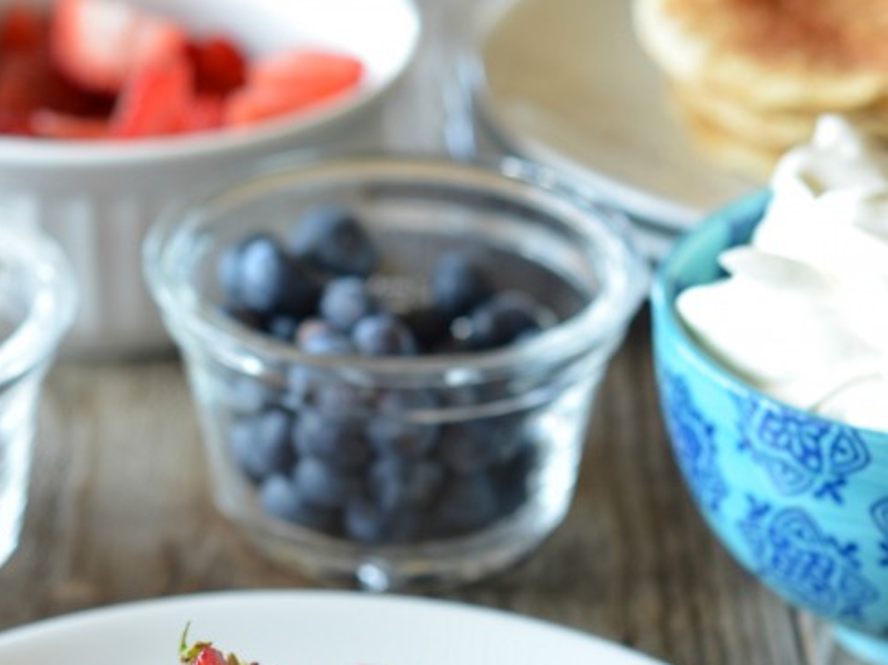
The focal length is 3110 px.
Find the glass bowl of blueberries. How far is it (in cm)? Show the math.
Position in the image: (394, 358)
Edge pixels: (177, 344), (605, 366)
Apparent span = √((605 − 177)² + (366 − 344)²) = 429 px
True span ≈ 9.3 cm
Depth = focal length × true span / apparent span = 3110 × 9.3 / 429 = 67.4 cm
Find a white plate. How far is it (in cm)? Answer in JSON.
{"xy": [587, 84], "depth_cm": 80.1}
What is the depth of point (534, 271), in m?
0.73
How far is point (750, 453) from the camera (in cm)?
60.0
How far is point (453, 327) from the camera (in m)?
0.69
